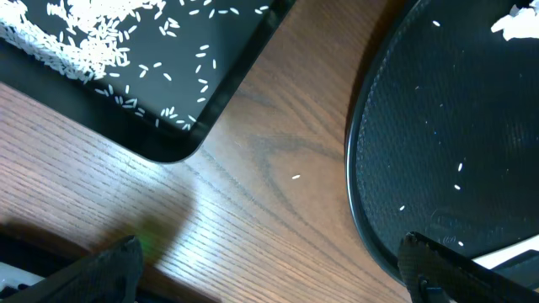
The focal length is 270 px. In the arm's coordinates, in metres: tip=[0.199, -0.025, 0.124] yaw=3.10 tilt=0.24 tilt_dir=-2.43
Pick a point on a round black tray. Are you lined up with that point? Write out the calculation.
Round black tray: at (446, 110)
Going straight down, the gripper lands at: (241, 145)
Error right in the image: about 0.180 m
Error up in the image: about 0.027 m
Image right, in the arm's axes = (cos(yaw), sin(yaw)) = (cos(3.10), sin(3.10)) = (-0.999, 0.042)
Image up, in the arm's axes = (-sin(yaw), cos(yaw)) = (-0.042, -0.999)
Move = error right * image right + error up * image up = 0.180 * (-0.999, 0.042) + 0.027 * (-0.042, -0.999) = (-0.181, -0.019) m
Target = tip + move = (0.199, -0.025) + (-0.181, -0.019) = (0.018, -0.044) m
Distance to move = sqrt((-0.181)^2 + (-0.019)^2) = 0.182 m
Lined up (within 0.02 m)? 0.182 >= 0.02, so no
